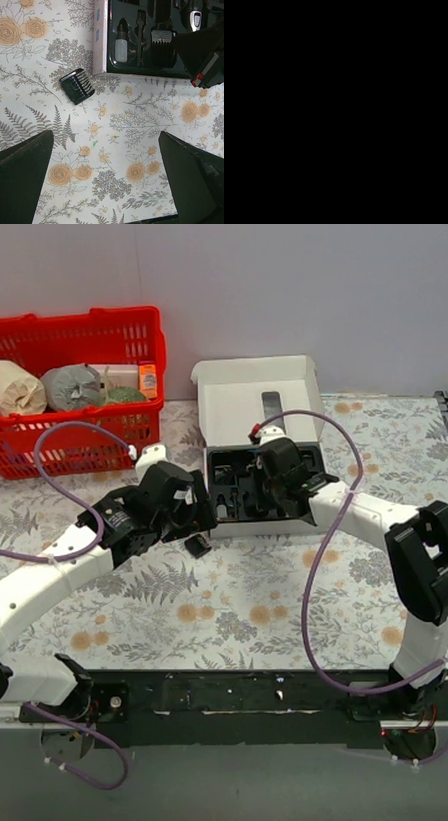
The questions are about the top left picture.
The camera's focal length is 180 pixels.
**Tell me how wide the loose comb seen at 77,86 is.**
In reality, the loose comb seen at 77,86 is 4.5 centimeters wide.

**Depth to the loose comb seen at 77,86, please.**
The distance from the camera to the loose comb seen at 77,86 comes out to 29.5 centimeters.

